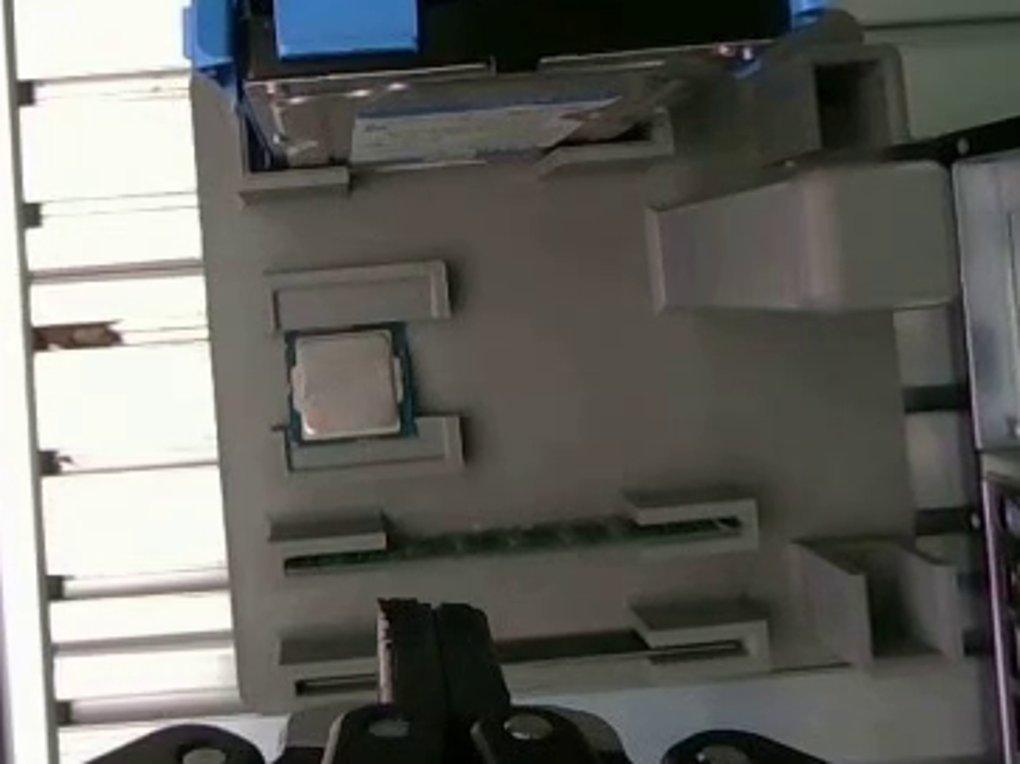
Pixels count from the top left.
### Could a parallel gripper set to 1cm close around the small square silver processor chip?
no

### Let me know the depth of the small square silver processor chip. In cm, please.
34.3cm or so.

